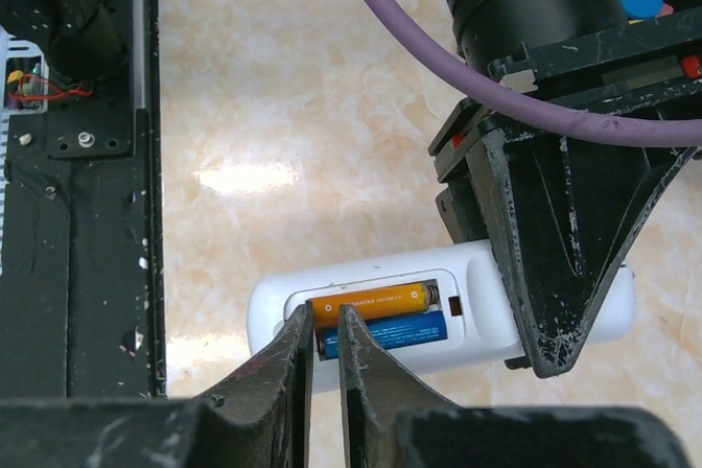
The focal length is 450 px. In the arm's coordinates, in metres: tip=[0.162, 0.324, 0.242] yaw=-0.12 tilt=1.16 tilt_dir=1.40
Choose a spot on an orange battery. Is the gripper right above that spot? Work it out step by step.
Orange battery: pixel (398, 300)
Where the gripper would land: (325, 317)
Offset right in the image ≈ 0.024 m
Offset up in the image ≈ 0.006 m
Image right, in the arm's axes = (cos(yaw), sin(yaw)) = (cos(-0.12), sin(-0.12)) = (0.993, -0.120)
Image up, in the arm's axes = (-sin(yaw), cos(yaw)) = (0.120, 0.993)
Move = offset right · image right + offset up · image up = 0.024 · (0.993, -0.120) + 0.006 · (0.120, 0.993) = (0.025, 0.003) m
Target = tip + move = (0.162, 0.324) + (0.025, 0.003) = (0.187, 0.327) m
Length of the move = √(0.025² + 0.003²) = 0.025 m
Lined up (within 0.02 m)? 0.025 ≥ 0.02, so no
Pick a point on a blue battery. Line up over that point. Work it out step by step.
Blue battery: pixel (411, 329)
Where the gripper would land: (325, 317)
Offset right in the image ≈ 0.029 m
Offset up in the image ≈ -0.004 m
Image right, in the arm's axes = (cos(yaw), sin(yaw)) = (cos(-0.12), sin(-0.12)) = (0.993, -0.120)
Image up, in the arm's axes = (-sin(yaw), cos(yaw)) = (0.120, 0.993)
Move = offset right · image right + offset up · image up = 0.029 · (0.993, -0.120) + (-0.004) · (0.120, 0.993) = (0.028, -0.007) m
Target = tip + move = (0.162, 0.324) + (0.028, -0.007) = (0.190, 0.317) m
Length of the move = √(0.028² + (-0.007)²) = 0.029 m
Already lined up (within 0.02 m)? 0.029 ≥ 0.02, so no
